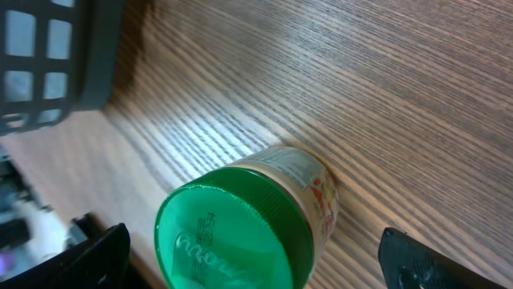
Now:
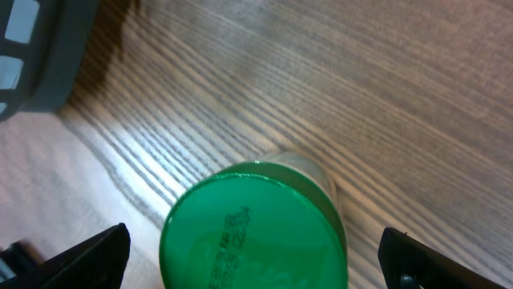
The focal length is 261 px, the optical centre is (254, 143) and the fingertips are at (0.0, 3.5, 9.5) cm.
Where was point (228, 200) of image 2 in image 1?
[198, 205]
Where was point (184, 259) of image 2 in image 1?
[171, 249]
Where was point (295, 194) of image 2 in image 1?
[246, 206]
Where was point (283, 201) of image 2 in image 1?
[238, 210]
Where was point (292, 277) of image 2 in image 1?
[251, 274]
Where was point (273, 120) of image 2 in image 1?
[276, 114]
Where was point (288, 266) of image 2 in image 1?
[247, 266]
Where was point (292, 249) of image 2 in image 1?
[249, 251]
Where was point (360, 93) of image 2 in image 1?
[361, 85]
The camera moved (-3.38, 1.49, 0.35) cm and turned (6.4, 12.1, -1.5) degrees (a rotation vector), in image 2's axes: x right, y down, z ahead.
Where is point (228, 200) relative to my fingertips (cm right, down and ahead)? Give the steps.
Same point in image 1: (198, 205)
Lens distortion: small
Without the rotation = (198, 205) rotated by (-6.4, -12.1, 1.5) degrees = (131, 240)
Shift in x = 131 - 228 = -97 px
Pixels from centre = 131 - 254 = -123 px
Depth = (focal length * move right - pixels from centre * move ahead) / shift = (261 * (-3.38) - (-123) * 0.35) / (-97) = (-882.18 - (-43.05)) / (-97) = -839.13 / (-97) = 8.7 cm
Right of the camera = (x - centre x) * depth / focal length = (228 - 254) * 8.7 / 261 = -0.9 cm
Down from the camera = (y - centre y) * depth / focal length = (200 - 143) * 8.7 / 261 = 1.9 cm
From the fingertips = (right, down, depth) - fingertips = (-0.9, 1.9, 8.7) - (0.0, 3.5, 9.5) = (-0.9, -1.6, -0.8) cm
Is that point where the fingertips would close? no
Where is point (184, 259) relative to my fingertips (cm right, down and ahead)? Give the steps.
Same point in image 1: (171, 249)
Lens distortion: small
Without the rotation = (171, 249) rotated by (-6.4, -12.1, 1.5) degrees = (94, 295)
Shift in x = 94 - 184 = -90 px
Pixels from centre = 94 - 254 = -160 px
Depth = (focal length * move right - pixels from centre * move ahead) / shift = (261 * (-3.38) - (-160) * 0.35) / (-90) = (-882.18 - (-56)) / (-90) = -826.18 / (-90) = 9.2 cm
Right of the camera = (x - centre x) * depth / focal length = (184 - 254) * 9.2 / 261 = -2.5 cm
Down from the camera = (y - centre y) * depth / focal length = (259 - 143) * 9.2 / 261 = 4.1 cm
From the fingertips = (right, down, depth) - fingertips = (-2.5, 4.1, 9.2) - (0.0, 3.5, 9.5) = (-2.5, 0.6, -0.3) cm
Is that point where the fingertips would close? maybe
